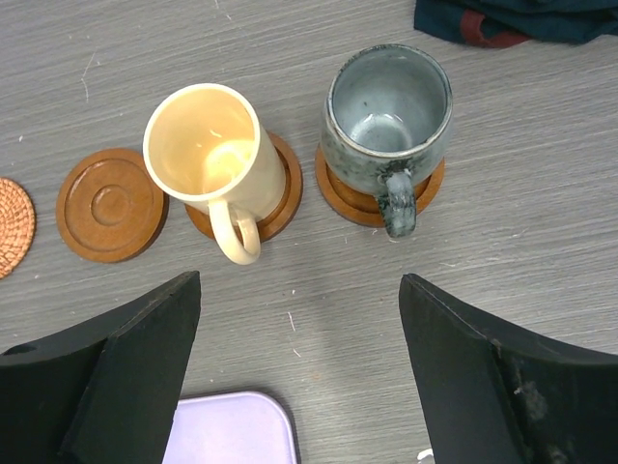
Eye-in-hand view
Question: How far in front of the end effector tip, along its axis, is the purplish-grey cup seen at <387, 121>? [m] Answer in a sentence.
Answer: The axial distance from the jaws to the purplish-grey cup seen at <387, 121> is 0.198 meters.

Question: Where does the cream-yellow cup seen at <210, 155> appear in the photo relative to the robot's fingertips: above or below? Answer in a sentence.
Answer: The cream-yellow cup seen at <210, 155> appears above the robot's fingertips in the photo.

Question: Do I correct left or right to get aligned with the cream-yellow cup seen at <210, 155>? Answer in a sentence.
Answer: To center on the cream-yellow cup seen at <210, 155>, the arm must translate left.

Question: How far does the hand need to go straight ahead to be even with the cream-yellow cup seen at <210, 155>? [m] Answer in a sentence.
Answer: In the pointing direction, the distance still to close between the jaws and the cream-yellow cup seen at <210, 155> is 0.186 meters.

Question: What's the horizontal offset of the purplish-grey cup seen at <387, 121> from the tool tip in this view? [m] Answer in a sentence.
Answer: The lateral shift required before the jaws line up with the purplish-grey cup seen at <387, 121> is 0.073 meters right.

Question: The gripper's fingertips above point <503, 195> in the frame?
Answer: No.

